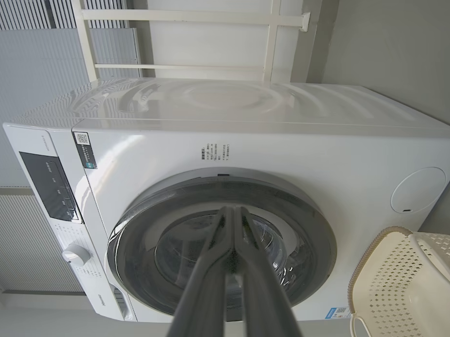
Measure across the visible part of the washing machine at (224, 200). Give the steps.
Actual size ≈ 75.8 cm
Endpoints: (38, 200), (436, 200)
Apparent size = 436 - 38 = 398 px
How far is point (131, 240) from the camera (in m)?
0.430
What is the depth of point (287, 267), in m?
0.517
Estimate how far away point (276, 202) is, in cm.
38.1
